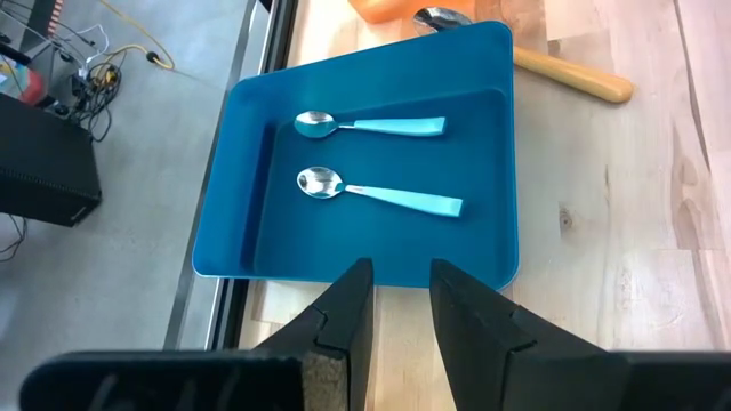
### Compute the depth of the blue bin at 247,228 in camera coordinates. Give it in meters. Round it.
0.36

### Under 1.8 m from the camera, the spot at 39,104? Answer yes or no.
No.

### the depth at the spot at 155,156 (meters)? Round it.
1.91

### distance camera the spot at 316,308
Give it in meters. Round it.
0.07

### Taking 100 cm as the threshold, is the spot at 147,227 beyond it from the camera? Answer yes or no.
Yes.

